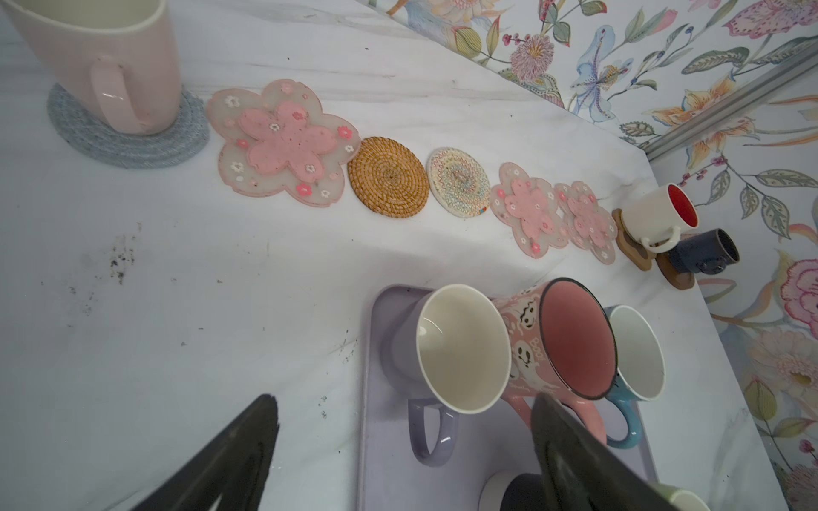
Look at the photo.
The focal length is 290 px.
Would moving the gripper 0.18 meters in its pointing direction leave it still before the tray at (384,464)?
No
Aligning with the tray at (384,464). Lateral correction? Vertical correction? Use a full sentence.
For a straight-on approach to the tray at (384,464), shift the end effector 0.015 meters left and 0.174 meters down.
